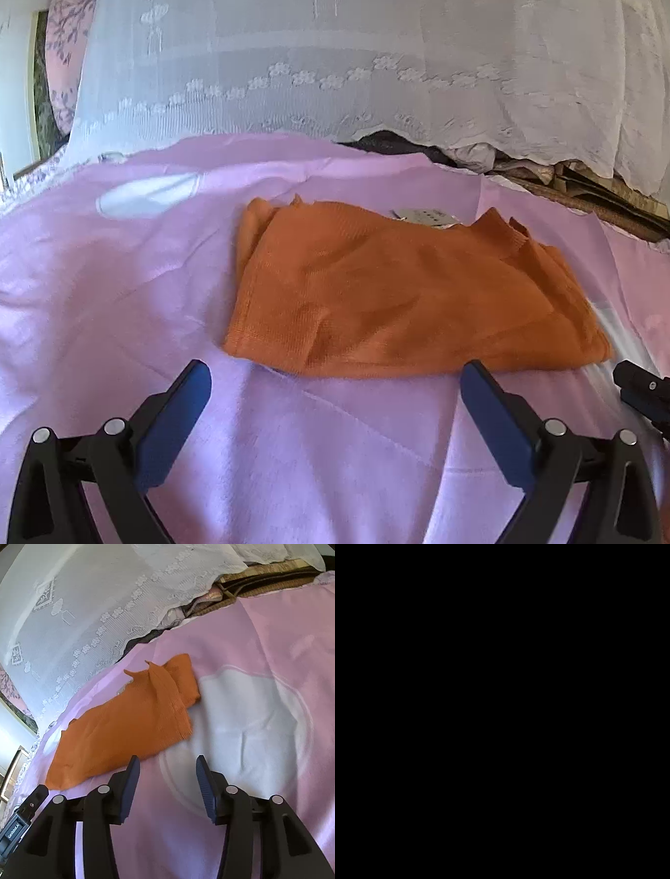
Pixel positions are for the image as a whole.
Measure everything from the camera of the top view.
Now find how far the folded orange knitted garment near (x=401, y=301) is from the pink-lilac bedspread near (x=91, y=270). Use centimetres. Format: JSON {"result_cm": 27.5}
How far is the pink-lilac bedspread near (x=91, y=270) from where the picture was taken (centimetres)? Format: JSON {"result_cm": 21.6}
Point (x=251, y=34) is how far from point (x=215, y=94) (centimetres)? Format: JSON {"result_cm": 16.9}
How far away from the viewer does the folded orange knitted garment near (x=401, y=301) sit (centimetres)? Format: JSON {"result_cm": 20.6}
